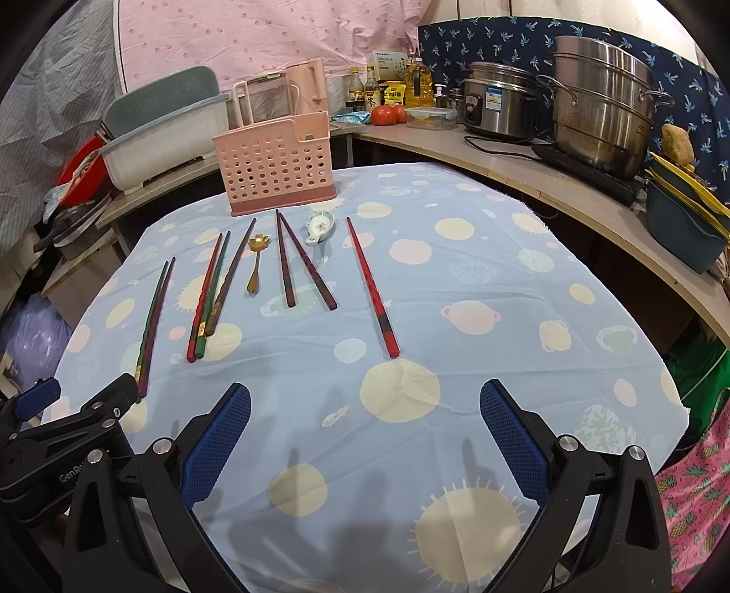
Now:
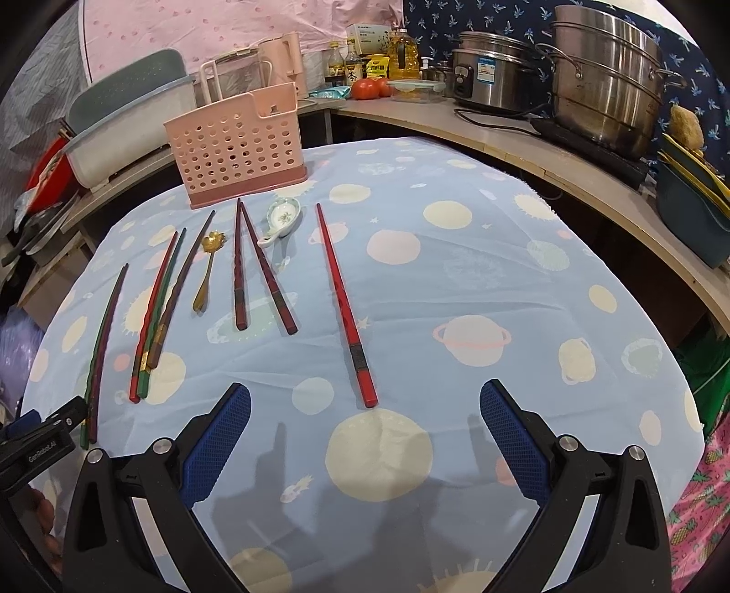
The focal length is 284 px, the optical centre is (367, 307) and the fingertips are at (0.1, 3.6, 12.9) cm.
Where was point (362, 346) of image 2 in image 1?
[387, 317]
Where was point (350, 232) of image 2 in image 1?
[376, 240]
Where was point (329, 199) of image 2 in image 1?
[357, 214]
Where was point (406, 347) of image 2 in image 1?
[420, 319]
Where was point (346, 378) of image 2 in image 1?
[375, 340]
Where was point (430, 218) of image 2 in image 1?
[440, 231]
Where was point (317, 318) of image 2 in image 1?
[352, 299]
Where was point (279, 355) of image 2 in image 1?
[323, 324]
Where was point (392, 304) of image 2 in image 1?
[409, 291]
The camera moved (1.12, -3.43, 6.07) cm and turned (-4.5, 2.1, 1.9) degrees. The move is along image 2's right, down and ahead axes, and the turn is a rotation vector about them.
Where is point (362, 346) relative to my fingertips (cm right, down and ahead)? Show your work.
Same point in image 1: (387, 317)
Lens distortion: small
Corrected for the turn = (387, 317) rotated by (4.5, -2.1, -1.9) degrees = (377, 294)
Disparity in y = 294 − 346 = -52 px
Pixels from centre = 294 − 307 = -13 px
Depth = (focal length × move down − pixels from centre × move ahead) ÷ disparity = (284 × (-3.43) − (-13) × 6.07) ÷ (-52) = (-974.12 − (-78.91)) ÷ (-52) = -895.21 ÷ (-52) = 17.2 cm
Right of the camera = (x − centre x) × depth ÷ focal length = (362 − 367) × 17.2 ÷ 284 = -0.3 cm
Down from the camera = (y − centre y) × depth ÷ focal length = (346 − 307) × 17.2 ÷ 284 = 2.4 cm
Offset = (right, down, depth) − fingertips = (-0.3, 2.4, 17.2) − (0.1, 3.6, 12.9) = (-0.4, -1.2, 4.3) cm
Between the fingers? no
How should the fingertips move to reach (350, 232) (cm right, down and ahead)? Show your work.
Same point in image 1: (376, 240)
Lens distortion: small
Corrected for the turn = (376, 240) rotated by (4.5, -2.1, -1.9) degrees = (363, 216)
Disparity in y = 216 − 232 = -16 px
Pixels from centre = 216 − 307 = -91 px
Depth = (focal length × move down − pixels from centre × move ahead) ÷ disparity = (284 × (-3.43) − (-91) × 6.07) ÷ (-16) = (-974.12 − (-552.37)) ÷ (-16) = -421.75 ÷ (-16) = 26.4 cm
Right of the camera = (x − centre x) × depth ÷ focal length = (350 − 367) × 26.4 ÷ 284 = -1.6 cm
Down from the camera = (y − centre y) × depth ÷ focal length = (232 − 307) × 26.4 ÷ 284 = -7.0 cm
Offset = (right, down, depth) − fingertips = (-1.6, -7.0, 26.4) − (0.1, 3.6, 12.9) = (-1.7, -10.6, 13.5) cm
Between the fingers? no
